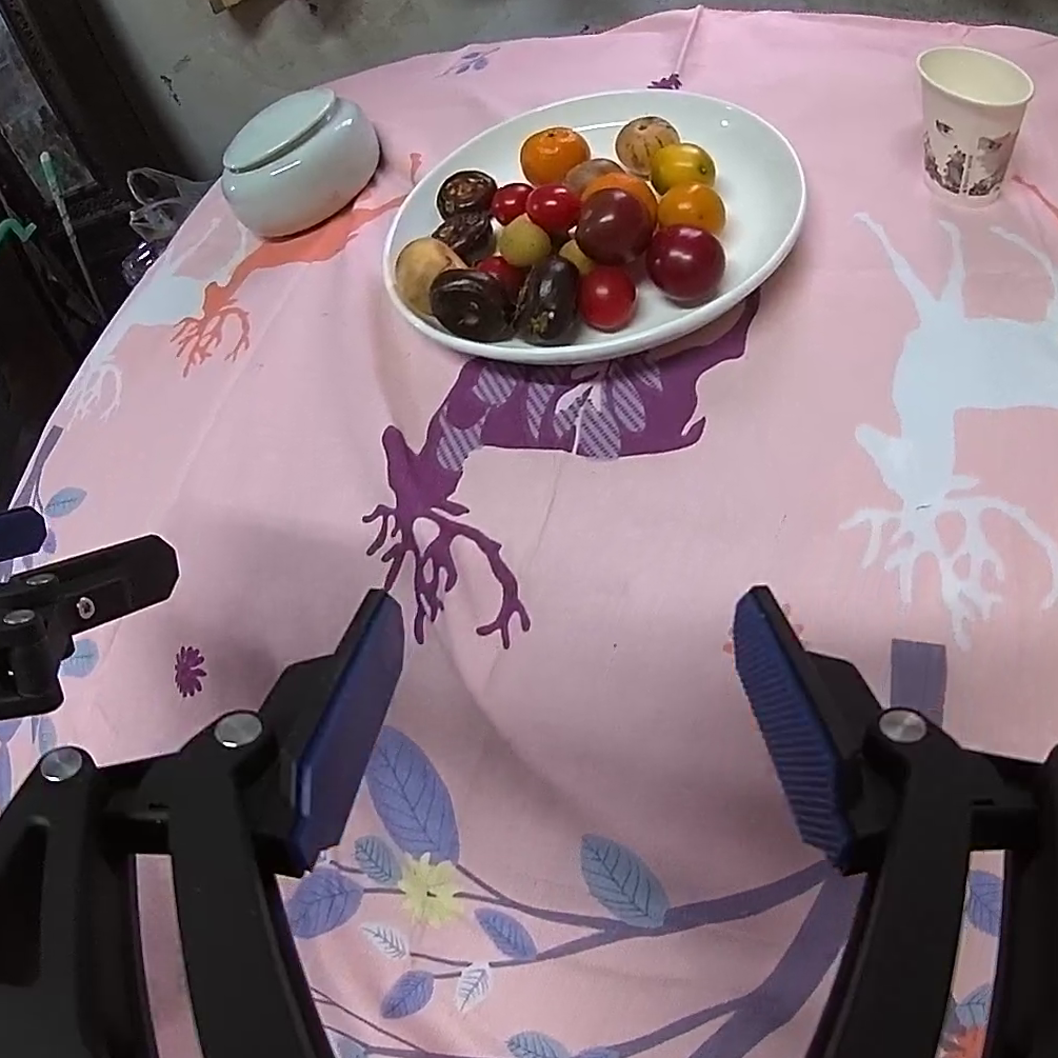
If a zoomed-in crop is centered on the paper cup and I want it on the red fruit at (x=687, y=259) instead, which way do I slide the crop, left or right? Answer: left
If the paper cup is struck on the side facing toward the red fruit at (x=687, y=259), which way does it get knocked from the camera's view, left or right? Answer: right
Which of the white bowl at (x=302, y=159) or the red fruit at (x=687, y=259) would throw a shadow covering less area if both stood equally far from a single light? Answer: the red fruit
